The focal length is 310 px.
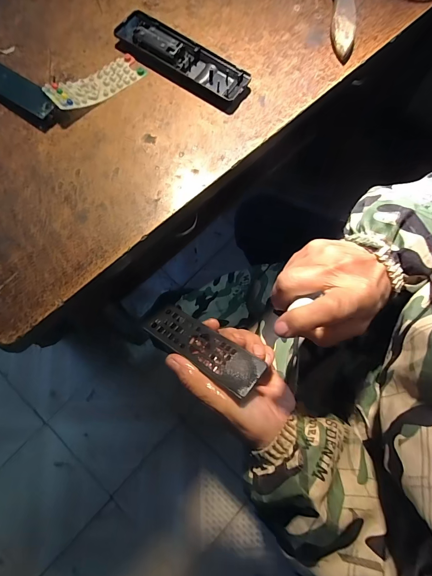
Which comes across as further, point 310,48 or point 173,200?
point 310,48

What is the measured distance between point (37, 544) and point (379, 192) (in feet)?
3.672

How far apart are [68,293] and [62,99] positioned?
17.6cm

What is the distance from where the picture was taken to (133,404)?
38.36 inches

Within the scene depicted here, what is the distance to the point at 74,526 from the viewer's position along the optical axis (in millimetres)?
836

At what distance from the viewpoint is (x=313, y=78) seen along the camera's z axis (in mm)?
323

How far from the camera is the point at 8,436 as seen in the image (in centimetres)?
100.0

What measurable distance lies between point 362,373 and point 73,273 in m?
0.335

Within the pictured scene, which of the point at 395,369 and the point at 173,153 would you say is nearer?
the point at 395,369

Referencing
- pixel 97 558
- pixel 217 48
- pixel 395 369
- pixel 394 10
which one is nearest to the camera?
pixel 395 369

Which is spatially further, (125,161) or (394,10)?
(394,10)

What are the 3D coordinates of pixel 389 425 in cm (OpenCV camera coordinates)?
(14.1, 11.2, 25.3)

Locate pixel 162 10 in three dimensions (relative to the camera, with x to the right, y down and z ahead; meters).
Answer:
(-0.058, -0.296, 0.332)

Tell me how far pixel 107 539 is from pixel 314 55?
44.70 inches

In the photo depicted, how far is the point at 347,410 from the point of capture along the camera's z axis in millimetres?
380

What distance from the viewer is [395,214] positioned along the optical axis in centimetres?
28.3

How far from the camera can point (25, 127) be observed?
286mm

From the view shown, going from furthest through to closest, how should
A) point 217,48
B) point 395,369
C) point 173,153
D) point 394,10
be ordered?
1. point 394,10
2. point 217,48
3. point 173,153
4. point 395,369

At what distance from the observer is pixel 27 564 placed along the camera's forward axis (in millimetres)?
805

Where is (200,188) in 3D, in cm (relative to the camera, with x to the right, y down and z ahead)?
(-1.4, -9.0, 28.1)

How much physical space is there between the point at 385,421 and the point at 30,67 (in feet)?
1.509

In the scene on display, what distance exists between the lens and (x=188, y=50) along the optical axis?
0.311 metres

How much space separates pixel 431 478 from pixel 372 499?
93 millimetres
